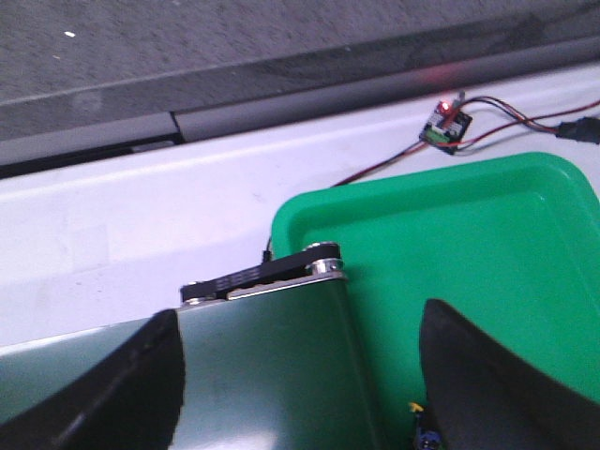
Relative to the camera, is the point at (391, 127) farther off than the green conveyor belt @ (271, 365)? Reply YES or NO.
YES

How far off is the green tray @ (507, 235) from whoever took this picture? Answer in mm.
about 381 mm

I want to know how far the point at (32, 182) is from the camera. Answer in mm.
about 425 mm

